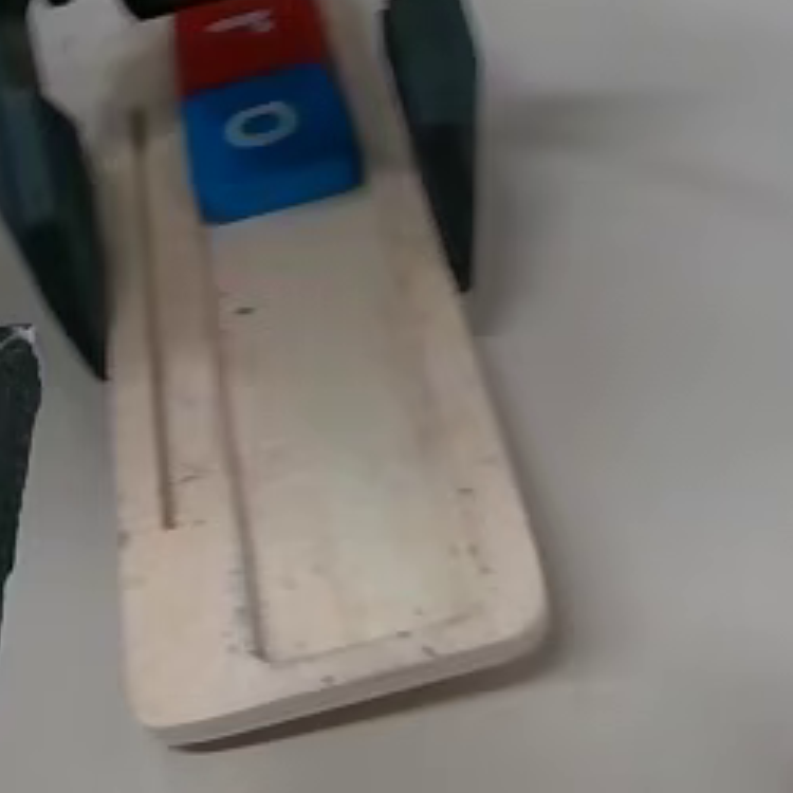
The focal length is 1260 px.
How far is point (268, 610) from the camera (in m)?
0.184
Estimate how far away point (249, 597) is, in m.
0.186
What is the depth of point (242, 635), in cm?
18.1
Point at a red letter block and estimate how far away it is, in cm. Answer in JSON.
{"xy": [229, 45], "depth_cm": 26.1}
